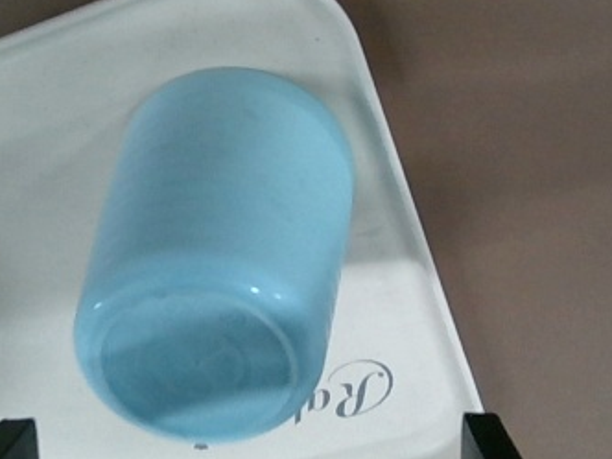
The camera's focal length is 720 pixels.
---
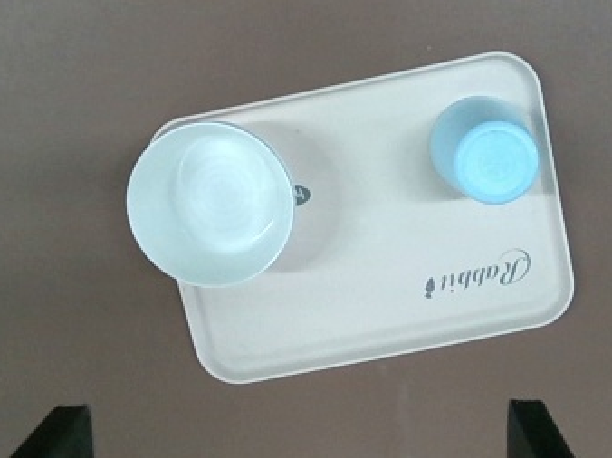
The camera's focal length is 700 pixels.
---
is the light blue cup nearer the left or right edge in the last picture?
right
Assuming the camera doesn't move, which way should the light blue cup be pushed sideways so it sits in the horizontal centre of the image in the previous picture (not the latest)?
right
